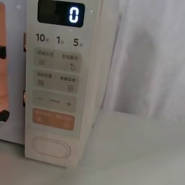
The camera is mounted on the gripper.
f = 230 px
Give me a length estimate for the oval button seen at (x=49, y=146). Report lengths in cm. About 5.7cm
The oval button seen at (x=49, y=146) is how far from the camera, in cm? About 33.7cm
